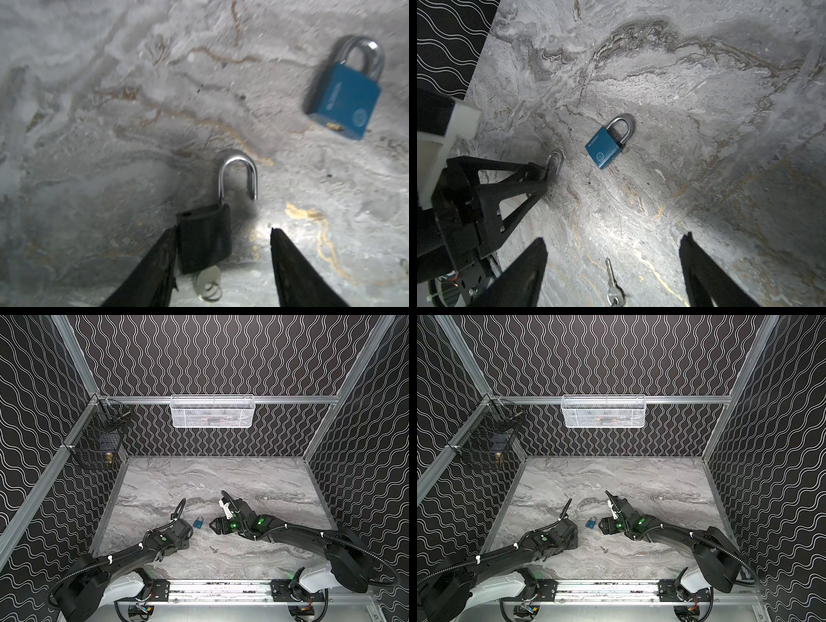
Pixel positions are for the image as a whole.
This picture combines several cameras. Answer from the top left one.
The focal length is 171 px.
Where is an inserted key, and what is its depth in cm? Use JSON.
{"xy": [209, 278], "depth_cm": 10.3}
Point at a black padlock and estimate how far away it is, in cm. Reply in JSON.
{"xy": [203, 239], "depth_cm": 9.3}
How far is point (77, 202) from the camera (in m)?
0.102
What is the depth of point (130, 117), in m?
0.106
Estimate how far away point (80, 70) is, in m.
0.103
